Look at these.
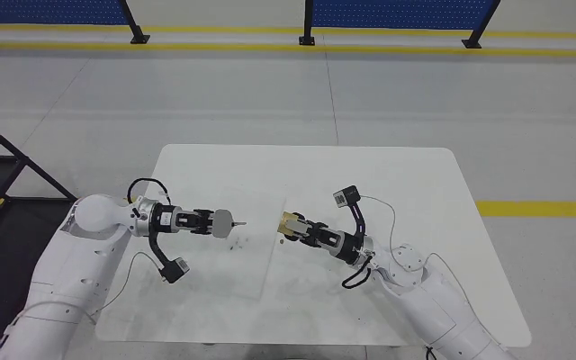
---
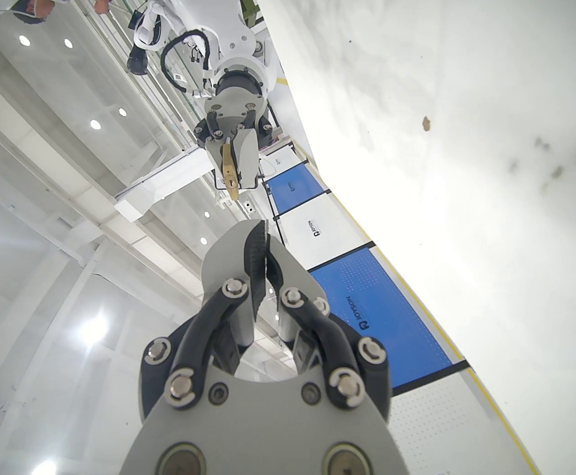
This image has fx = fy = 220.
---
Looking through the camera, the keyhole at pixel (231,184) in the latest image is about 0.21 m away.
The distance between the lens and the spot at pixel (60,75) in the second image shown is 3.45 m.
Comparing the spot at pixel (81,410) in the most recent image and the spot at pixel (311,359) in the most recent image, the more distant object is the spot at pixel (81,410) in the most recent image.
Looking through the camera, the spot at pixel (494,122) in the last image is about 0.14 m away.
